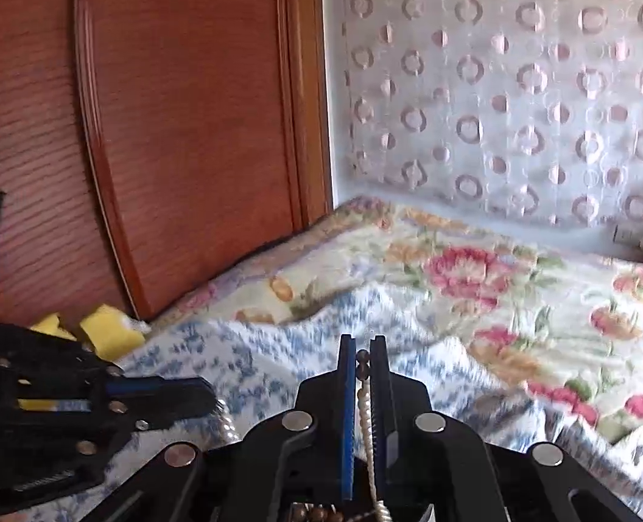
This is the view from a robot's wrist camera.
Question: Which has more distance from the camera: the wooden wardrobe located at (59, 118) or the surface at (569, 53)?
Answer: surface at (569, 53)

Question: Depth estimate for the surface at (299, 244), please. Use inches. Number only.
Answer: 47.5

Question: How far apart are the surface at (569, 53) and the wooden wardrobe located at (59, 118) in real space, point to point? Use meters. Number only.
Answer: 1.966

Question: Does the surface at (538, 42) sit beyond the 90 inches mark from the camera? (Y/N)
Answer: N

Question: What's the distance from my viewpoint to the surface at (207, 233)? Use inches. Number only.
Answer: 43.8

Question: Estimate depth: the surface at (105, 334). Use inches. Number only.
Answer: 24.6

